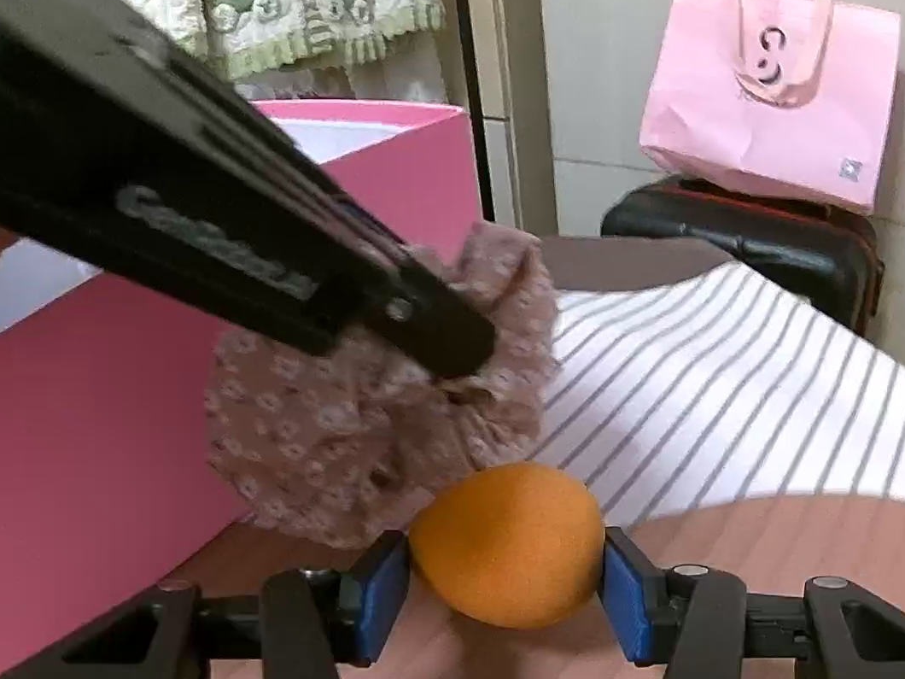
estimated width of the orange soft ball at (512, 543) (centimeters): 4.0
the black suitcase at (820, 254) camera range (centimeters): 66.2
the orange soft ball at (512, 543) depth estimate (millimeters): 131
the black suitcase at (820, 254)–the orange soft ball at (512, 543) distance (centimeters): 67.8
